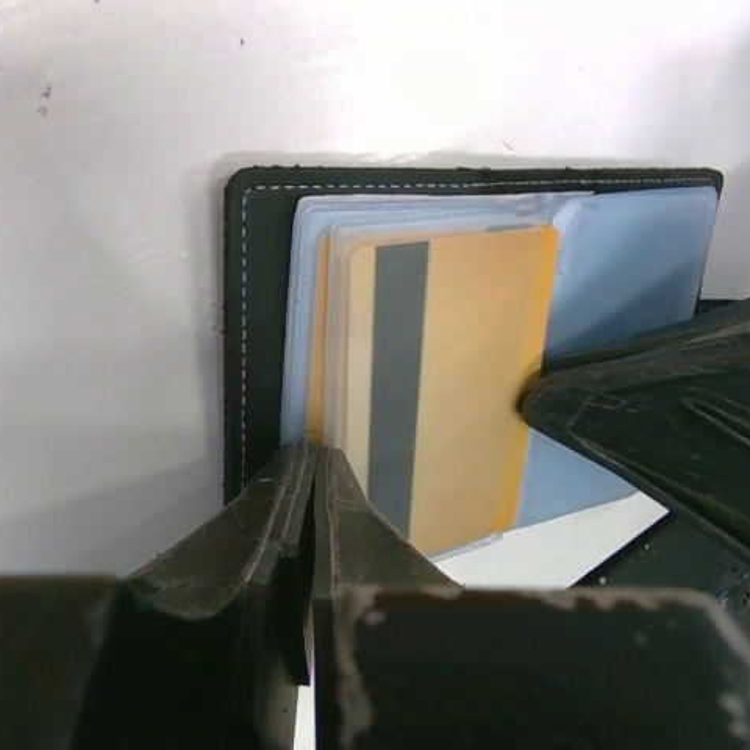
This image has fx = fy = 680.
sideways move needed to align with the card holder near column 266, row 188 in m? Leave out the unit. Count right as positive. -0.009
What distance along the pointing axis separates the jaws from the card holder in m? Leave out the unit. 0.026
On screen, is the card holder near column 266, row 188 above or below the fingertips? above
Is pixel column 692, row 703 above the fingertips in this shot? no
